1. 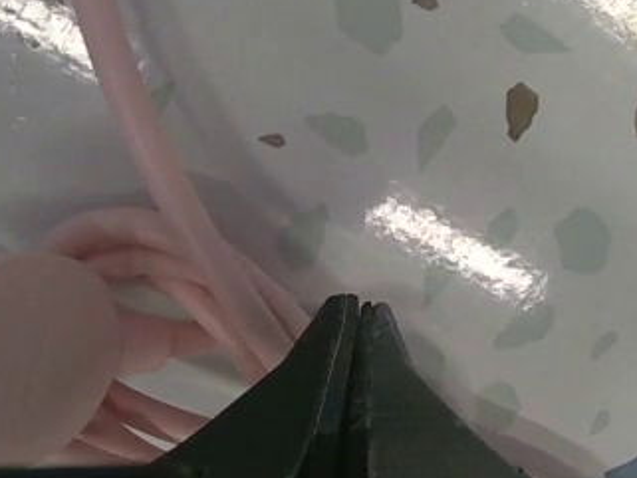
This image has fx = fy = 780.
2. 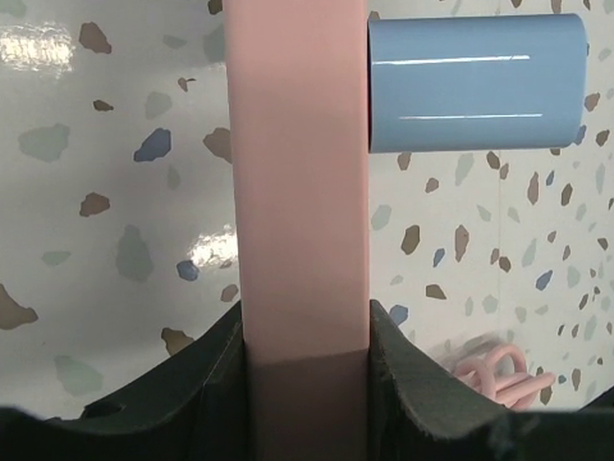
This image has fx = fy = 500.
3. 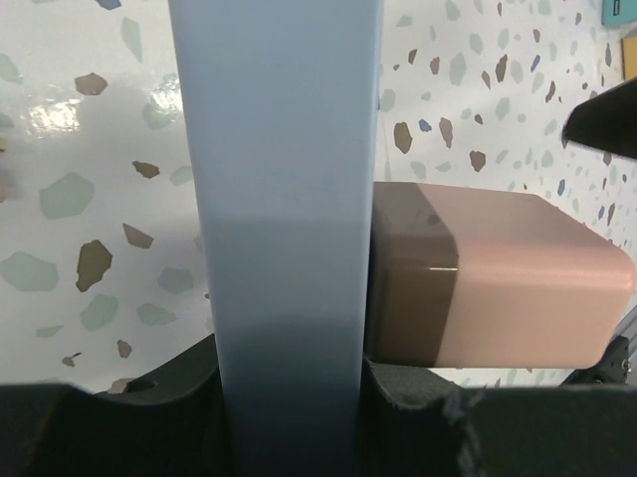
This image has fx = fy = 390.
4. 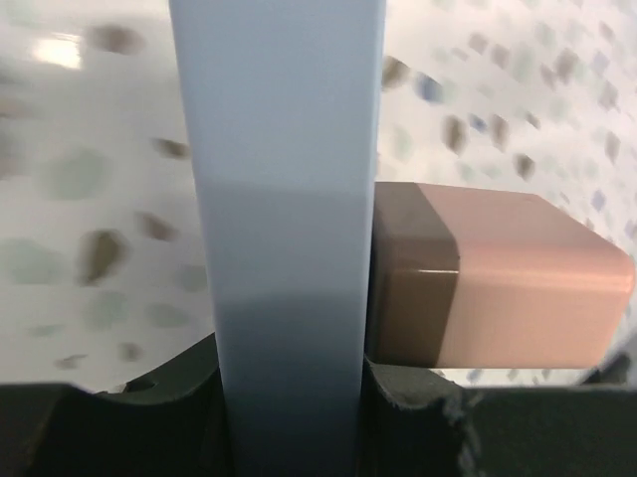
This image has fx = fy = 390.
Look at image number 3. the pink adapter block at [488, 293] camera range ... 0.066 metres
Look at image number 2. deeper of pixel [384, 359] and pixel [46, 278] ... Pixel [46, 278]
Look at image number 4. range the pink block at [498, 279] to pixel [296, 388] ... 0.043 metres
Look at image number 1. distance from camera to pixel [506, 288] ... 0.180 metres
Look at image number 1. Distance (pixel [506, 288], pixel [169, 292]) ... 0.076 metres
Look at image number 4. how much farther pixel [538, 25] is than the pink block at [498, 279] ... 0.165 metres
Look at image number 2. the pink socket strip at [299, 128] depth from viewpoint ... 0.091 metres
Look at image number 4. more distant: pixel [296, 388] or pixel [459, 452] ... Pixel [296, 388]
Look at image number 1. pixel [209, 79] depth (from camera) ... 0.155 metres
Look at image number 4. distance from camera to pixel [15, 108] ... 0.110 metres
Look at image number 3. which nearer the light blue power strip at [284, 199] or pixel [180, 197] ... The light blue power strip at [284, 199]
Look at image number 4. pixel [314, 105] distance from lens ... 0.052 metres
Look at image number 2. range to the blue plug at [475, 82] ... 0.094 metres
